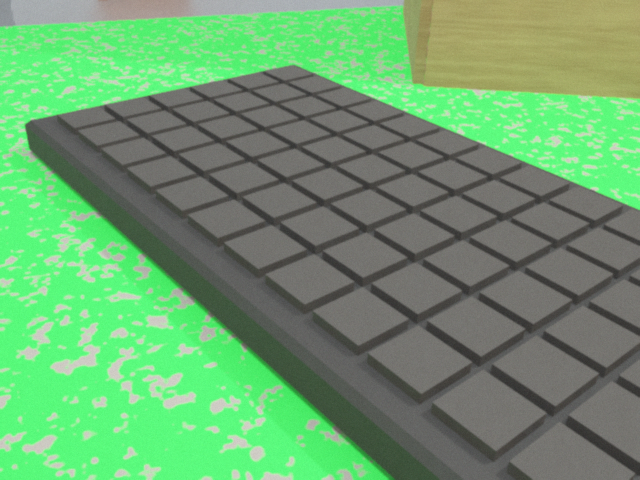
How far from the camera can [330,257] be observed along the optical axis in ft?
0.613

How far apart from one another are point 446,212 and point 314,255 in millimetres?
47

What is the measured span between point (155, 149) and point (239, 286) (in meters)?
0.083

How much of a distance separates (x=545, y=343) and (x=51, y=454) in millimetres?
110

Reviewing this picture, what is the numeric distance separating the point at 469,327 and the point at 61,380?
0.317 ft

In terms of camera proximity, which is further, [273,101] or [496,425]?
[273,101]

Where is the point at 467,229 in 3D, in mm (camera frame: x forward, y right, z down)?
(201, 42, -3)

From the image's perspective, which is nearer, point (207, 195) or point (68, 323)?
point (68, 323)

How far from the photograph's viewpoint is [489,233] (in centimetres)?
20.0

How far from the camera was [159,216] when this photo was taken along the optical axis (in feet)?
0.679

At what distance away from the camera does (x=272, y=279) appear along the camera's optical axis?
6.93 inches

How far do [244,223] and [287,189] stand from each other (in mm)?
25

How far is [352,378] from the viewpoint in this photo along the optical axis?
0.494ft

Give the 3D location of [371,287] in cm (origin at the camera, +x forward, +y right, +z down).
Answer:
(17.7, 1.3, 1.2)

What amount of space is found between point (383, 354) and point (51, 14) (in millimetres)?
3375

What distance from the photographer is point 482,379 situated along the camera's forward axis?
0.484 feet

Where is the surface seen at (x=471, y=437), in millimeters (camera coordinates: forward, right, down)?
(135, 29, 38)

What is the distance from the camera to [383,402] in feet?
0.475

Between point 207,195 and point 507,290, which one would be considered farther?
point 207,195

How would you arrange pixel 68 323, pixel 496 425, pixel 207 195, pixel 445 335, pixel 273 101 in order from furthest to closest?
pixel 273 101, pixel 207 195, pixel 68 323, pixel 445 335, pixel 496 425

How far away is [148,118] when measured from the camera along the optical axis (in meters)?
0.264

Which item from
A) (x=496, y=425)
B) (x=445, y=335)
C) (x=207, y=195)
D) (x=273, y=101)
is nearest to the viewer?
(x=496, y=425)

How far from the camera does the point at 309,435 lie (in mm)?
155
